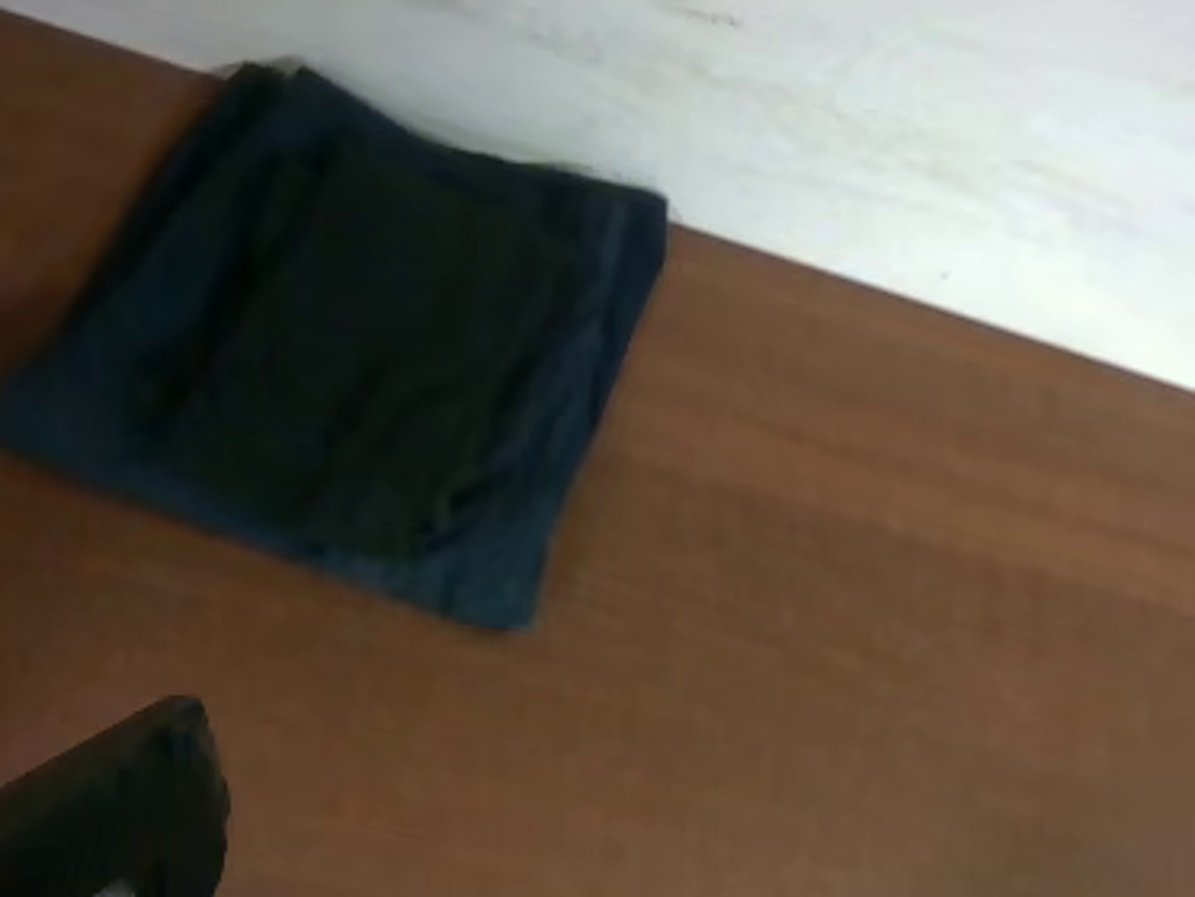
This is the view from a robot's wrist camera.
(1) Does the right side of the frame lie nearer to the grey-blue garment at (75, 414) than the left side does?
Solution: No.
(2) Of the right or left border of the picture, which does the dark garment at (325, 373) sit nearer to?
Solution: Left.
